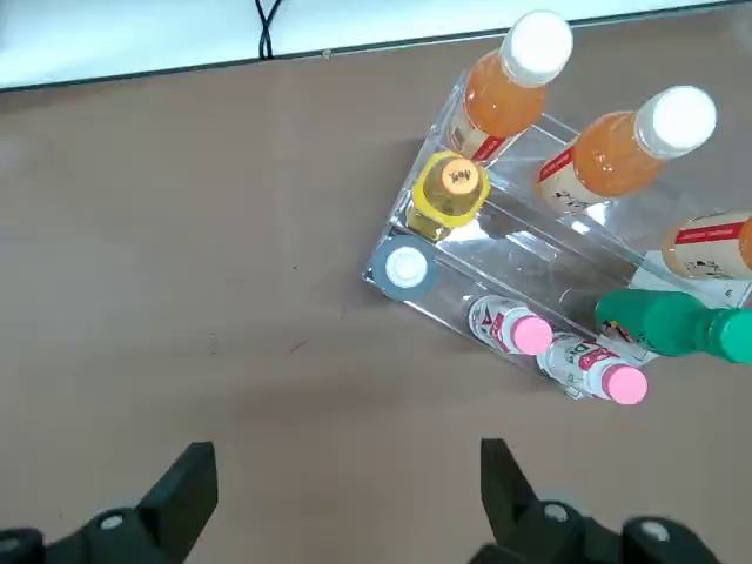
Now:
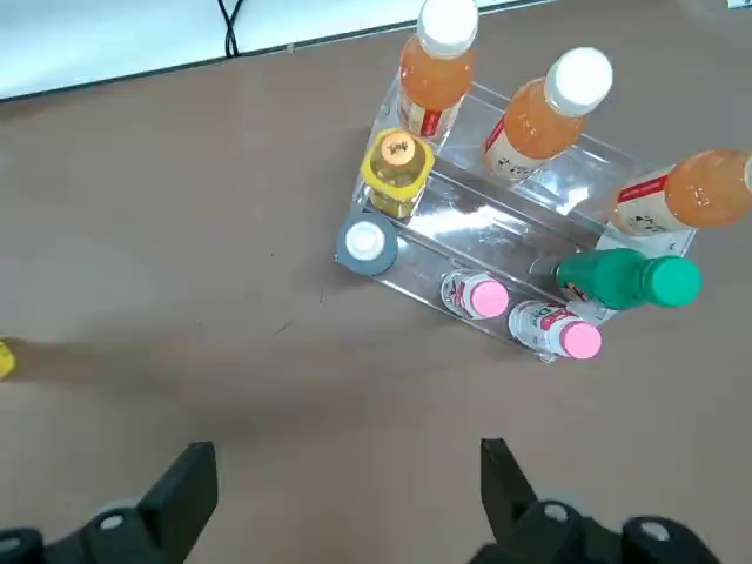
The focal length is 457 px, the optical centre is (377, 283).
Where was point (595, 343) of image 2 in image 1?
[640, 389]
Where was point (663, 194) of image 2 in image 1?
[737, 242]
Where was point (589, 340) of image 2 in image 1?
[634, 385]
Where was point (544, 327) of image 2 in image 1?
[583, 366]
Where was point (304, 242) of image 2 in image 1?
[330, 256]
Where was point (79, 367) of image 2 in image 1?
[85, 371]
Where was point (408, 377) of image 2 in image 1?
[428, 404]
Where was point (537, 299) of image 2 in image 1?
[571, 332]
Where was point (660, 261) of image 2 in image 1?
[731, 313]
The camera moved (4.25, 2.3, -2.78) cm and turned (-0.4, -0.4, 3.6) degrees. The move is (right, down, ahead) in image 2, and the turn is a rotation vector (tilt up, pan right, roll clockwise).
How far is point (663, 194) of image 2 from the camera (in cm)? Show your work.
Same point in image 1: (737, 242)
Lens distortion: small
With the camera's turn undone = (737, 242) rotated by (0.4, 0.4, -3.6) degrees = (739, 216)
Shift in x = 739 − 663 = 76 px
Pixels from centre = 739 − 377 = 362 px
Depth = (focal length × move right − pixels from centre × move ahead) ÷ shift = (457 × 4.25 − 362 × (-2.78)) ÷ 76 = (1942.25 − (-1006.36)) ÷ 76 = 2948.61 ÷ 76 = 38.8 cm
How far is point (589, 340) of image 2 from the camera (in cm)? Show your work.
Same point in image 1: (634, 385)
Lens distortion: small
With the camera's turn undone = (634, 385) rotated by (0.4, 0.4, -3.6) degrees = (644, 366)
Shift in x = 644 − 589 = 55 px
Pixels from centre = 644 − 377 = 267 px
Depth = (focal length × move right − pixels from centre × move ahead) ÷ shift = (457 × 4.25 − 267 × (-2.78)) ÷ 55 = (1942.25 − (-742.26)) ÷ 55 = 2684.51 ÷ 55 = 48.8 cm
